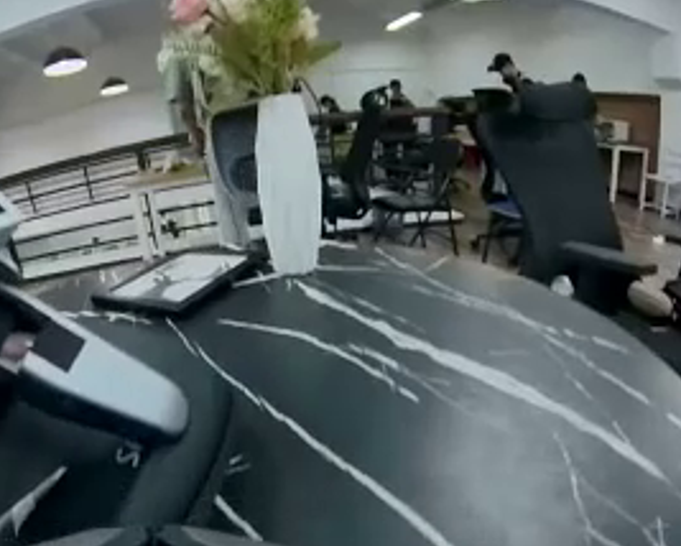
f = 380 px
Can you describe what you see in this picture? A round black table with white marble-like veins holds a white vase of flowers and a dark-framed item, with office chairs and a few people in the room behind it.
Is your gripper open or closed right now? I can't tell from this view.
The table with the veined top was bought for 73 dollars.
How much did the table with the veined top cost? The table cost 73 dollars.
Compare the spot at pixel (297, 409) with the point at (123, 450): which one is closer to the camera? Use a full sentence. Between the spot at pixel (297, 409) and the point at (123, 450), the one that comes first in depth is the point at (123, 450).
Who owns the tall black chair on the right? I can't tell from the photo.
